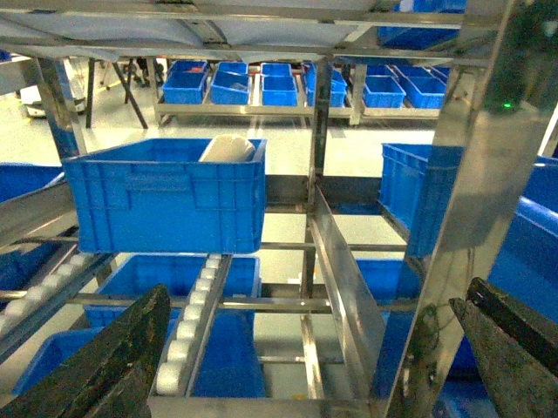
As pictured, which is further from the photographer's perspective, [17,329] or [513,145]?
[17,329]

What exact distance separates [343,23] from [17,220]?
763 millimetres

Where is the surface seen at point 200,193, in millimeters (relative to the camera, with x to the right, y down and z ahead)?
(-139, -40, 563)

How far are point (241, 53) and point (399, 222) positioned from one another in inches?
19.17

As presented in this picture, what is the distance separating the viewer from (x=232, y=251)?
60.3 cm

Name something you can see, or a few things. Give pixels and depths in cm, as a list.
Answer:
- roller track (187,331): 42.4 cm

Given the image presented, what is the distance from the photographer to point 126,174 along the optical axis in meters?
0.548

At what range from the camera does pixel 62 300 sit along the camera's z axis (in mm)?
533

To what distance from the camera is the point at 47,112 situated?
33.98 inches

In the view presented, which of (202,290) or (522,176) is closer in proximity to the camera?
(522,176)

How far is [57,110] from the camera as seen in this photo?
0.861 metres

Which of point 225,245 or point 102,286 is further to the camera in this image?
point 102,286

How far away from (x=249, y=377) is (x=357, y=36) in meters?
0.668

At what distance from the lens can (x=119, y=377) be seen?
0.074 m

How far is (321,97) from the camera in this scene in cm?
87.7

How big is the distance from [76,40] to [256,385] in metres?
0.693

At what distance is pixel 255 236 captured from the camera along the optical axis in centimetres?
62.4

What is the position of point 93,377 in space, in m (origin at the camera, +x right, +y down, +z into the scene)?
(-0.036, 0.030, 0.066)
